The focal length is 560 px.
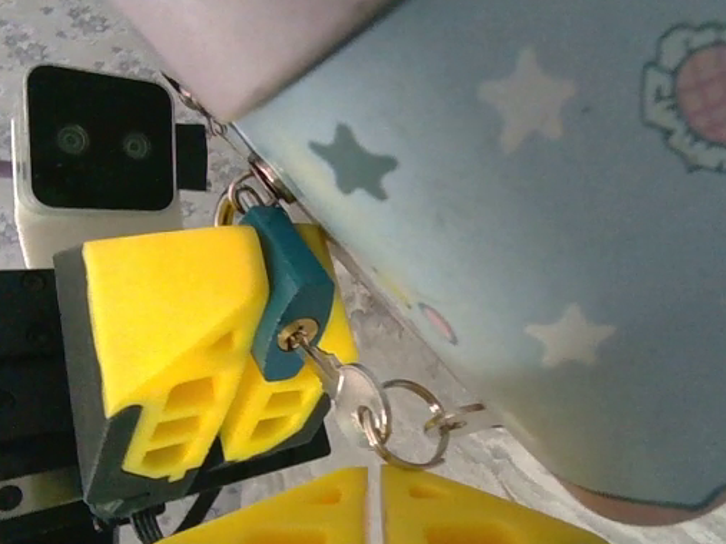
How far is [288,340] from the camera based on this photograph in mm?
102

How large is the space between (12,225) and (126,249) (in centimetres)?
69.0

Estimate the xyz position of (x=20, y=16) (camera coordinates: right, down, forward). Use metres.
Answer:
(-0.430, -0.321, 0.706)

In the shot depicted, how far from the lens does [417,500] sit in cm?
7.6

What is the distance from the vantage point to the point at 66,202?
0.532ft

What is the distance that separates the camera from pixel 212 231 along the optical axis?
101 mm

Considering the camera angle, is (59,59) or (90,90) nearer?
(90,90)

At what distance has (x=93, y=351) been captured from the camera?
10.3 centimetres

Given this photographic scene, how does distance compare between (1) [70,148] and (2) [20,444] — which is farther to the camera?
(1) [70,148]

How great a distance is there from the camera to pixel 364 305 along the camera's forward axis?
15.47 inches

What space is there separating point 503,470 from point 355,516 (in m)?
0.190

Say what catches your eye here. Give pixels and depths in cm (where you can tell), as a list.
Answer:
- tin (597,222)
- padlock (285,279): 9.6 cm
- loose ring (404,415)

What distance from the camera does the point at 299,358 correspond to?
0.353 feet

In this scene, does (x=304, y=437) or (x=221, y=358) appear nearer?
(x=221, y=358)

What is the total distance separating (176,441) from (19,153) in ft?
0.333

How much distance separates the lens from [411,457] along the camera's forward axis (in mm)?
314

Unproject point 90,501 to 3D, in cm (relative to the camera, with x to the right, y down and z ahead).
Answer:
(-6.0, 5.1, 12.2)

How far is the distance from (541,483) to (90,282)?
188 millimetres
